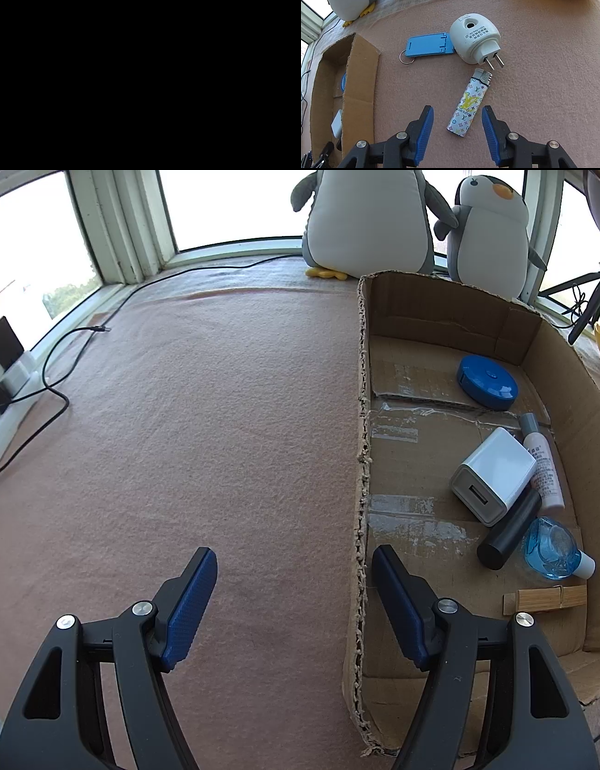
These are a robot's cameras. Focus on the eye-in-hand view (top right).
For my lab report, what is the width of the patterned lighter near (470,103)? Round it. About 1 in
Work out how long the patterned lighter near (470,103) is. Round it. About 3 in
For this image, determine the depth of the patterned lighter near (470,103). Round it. About 6 in
